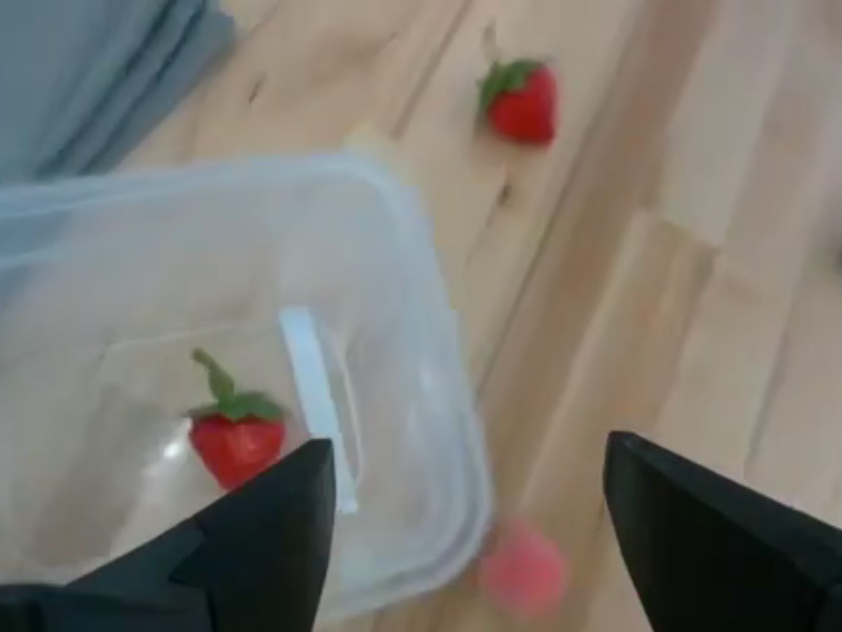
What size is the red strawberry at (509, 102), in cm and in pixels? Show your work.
Actual span ≈ 3.3 cm
Edge pixels: (481, 102), (557, 102)
Span in pixels = 557 - 481 = 76 px
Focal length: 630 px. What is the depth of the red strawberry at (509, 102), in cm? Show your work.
Distance = focal length × actual span / span in pixels = 630 × 3.3 / 76 = 27.4 cm
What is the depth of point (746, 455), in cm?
27.3
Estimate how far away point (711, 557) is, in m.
0.07
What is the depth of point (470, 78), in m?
0.29
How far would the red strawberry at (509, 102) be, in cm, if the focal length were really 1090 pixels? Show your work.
Distance = focal length × actual span / span in pixels = 1090 × 3.3 / 76 = 47.3 cm
